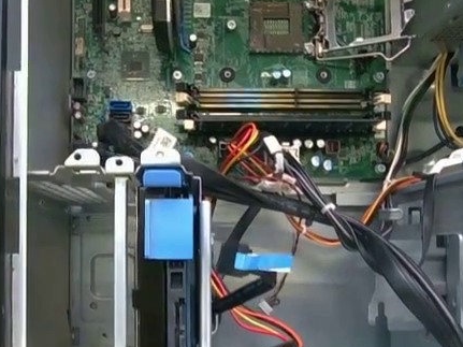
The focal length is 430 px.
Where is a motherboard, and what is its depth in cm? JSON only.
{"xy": [196, 55], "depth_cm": 32.7}
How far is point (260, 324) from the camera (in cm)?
25.3
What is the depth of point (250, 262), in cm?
17.1
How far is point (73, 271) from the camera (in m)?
0.34
